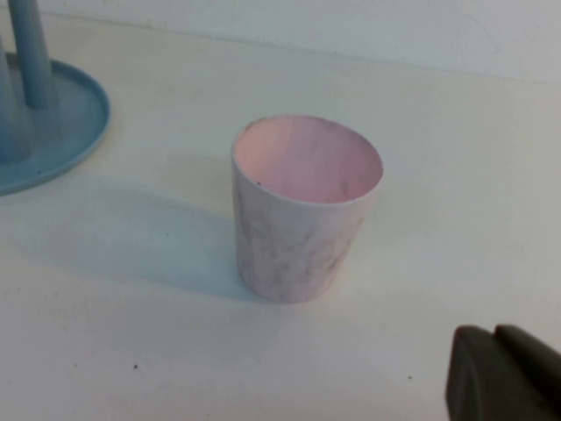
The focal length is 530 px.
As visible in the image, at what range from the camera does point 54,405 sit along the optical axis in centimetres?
24.0

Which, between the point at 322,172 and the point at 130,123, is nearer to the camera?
the point at 322,172

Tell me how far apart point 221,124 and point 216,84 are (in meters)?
0.070

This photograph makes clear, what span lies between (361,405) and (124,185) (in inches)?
8.39

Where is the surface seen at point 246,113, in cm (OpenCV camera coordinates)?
(-2.8, -9.4, 46.2)

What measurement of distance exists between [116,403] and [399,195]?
0.811 ft

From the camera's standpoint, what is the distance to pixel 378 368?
278mm

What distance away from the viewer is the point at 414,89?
1.775 feet

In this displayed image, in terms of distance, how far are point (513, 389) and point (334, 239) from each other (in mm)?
179

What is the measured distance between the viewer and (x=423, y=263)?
13.59 inches

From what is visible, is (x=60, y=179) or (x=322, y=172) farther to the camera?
(x=60, y=179)

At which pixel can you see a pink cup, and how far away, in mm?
(302, 210), 244 mm

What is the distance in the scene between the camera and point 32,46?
39.9 centimetres

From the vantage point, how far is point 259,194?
0.806ft

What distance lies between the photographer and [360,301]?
1.025 feet

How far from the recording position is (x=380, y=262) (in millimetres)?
340

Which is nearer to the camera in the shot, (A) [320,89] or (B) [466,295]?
(B) [466,295]

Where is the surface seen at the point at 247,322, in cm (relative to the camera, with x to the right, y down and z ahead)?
(-1.7, 5.5, 28.9)
